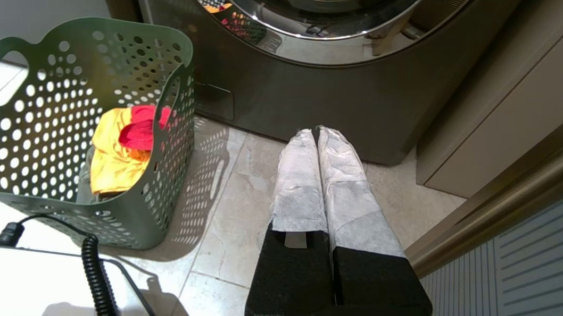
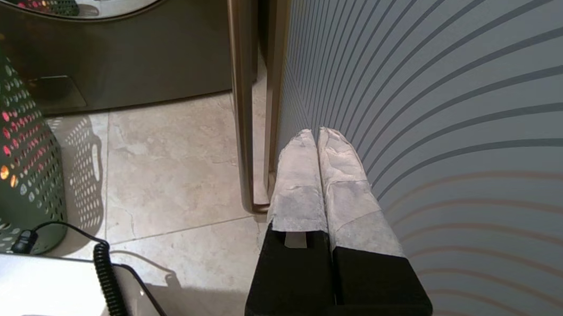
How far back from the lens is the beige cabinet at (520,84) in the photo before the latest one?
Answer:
I'd say 56.9cm.
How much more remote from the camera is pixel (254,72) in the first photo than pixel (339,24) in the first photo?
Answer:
Looks like 14.3cm.
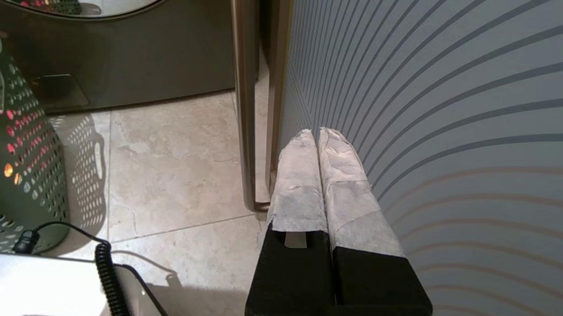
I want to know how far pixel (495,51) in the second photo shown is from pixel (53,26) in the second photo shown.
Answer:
Estimated: 81.1cm.
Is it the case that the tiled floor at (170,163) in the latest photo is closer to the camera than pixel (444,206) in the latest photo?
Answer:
no
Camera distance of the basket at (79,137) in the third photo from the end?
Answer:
I'd say 73.9cm.
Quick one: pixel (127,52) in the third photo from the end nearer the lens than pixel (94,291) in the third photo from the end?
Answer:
no
